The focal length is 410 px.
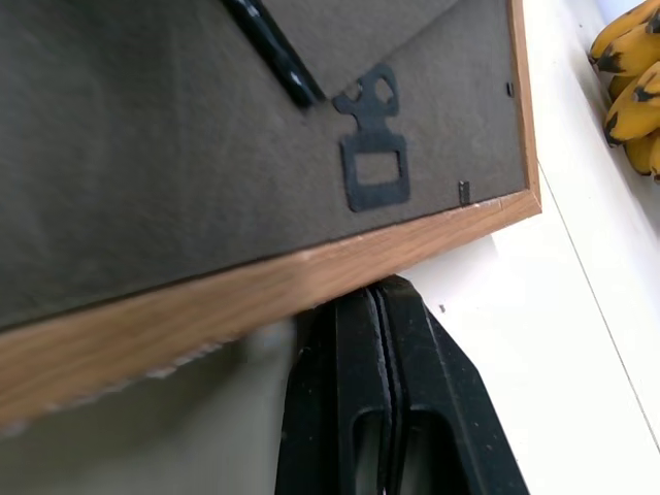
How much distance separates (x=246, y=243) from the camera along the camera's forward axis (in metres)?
0.062

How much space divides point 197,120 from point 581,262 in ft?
0.667

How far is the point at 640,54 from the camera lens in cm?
28.0

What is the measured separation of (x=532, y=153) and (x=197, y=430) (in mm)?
138

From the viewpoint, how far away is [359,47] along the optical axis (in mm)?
82

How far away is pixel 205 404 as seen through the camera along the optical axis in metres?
0.076

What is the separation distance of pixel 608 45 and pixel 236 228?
0.352m

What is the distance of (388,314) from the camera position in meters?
0.073

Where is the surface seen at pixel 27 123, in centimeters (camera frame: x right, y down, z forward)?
(-3.9, -1.6, 5.2)

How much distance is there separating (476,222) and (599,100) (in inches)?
11.93

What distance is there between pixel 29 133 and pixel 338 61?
52 mm

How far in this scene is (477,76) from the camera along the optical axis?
4.65 inches

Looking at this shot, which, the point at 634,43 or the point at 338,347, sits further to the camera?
the point at 634,43

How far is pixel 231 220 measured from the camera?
0.061 meters

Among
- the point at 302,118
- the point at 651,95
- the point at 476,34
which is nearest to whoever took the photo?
the point at 302,118

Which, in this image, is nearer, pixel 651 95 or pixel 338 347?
pixel 338 347

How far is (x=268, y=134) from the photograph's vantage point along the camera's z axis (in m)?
0.068

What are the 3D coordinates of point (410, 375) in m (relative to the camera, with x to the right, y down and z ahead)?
(0.013, 0.019, 0.061)

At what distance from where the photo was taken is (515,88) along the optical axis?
135mm

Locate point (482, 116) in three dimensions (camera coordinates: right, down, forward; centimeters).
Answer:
(4.6, -3.8, 11.8)

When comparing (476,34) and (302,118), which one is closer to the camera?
(302,118)

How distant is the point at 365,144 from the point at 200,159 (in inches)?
1.29

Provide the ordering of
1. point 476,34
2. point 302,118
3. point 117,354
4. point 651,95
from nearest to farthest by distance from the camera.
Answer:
point 117,354, point 302,118, point 476,34, point 651,95
